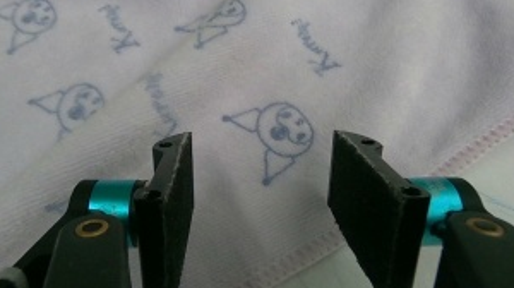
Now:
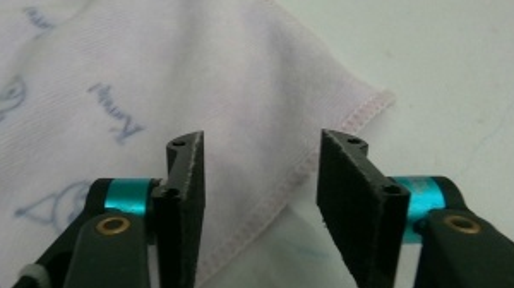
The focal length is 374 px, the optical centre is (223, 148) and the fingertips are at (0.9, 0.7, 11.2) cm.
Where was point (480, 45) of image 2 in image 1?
out of view
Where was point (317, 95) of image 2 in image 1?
out of view
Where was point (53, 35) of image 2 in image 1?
out of view
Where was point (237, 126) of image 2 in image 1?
[433, 77]
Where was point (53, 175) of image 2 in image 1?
[256, 93]
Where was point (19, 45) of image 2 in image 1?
out of view
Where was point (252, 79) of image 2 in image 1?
[448, 37]
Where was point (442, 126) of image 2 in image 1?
out of view
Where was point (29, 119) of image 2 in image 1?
[247, 37]
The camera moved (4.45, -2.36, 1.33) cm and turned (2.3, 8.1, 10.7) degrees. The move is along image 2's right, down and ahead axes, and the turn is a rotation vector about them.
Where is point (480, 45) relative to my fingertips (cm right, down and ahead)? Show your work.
Same point in image 1: out of view, so can't triangulate
Estimated depth ≈ 14.3 cm
Right of the camera = (x - centre x) · depth / focal length = (480 - 223) · 14.3 / 374 = 9.8 cm
Down from the camera = (y - centre y) · depth / focal length = (45 - 148) · 14.3 / 374 = -3.9 cm
From the fingertips = (right, down, depth) - fingertips = (9.8, -3.9, 14.3) - (0.9, 0.7, 11.2) = (8.9, -4.6, 3.1) cm
Is that point where the fingertips would close? no
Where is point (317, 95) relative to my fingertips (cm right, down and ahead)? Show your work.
Same point in image 1: out of view, so can't triangulate
Estimated depth ≈ 13.2 cm
Right of the camera = (x - centre x) · depth / focal length = (317 - 223) · 13.2 / 374 = 3.3 cm
Down from the camera = (y - centre y) · depth / focal length = (95 - 148) · 13.2 / 374 = -1.9 cm
From the fingertips = (right, down, depth) - fingertips = (3.3, -1.9, 13.2) - (0.9, 0.7, 11.2) = (2.4, -2.6, 2.0) cm
Is that point where the fingertips would close? no
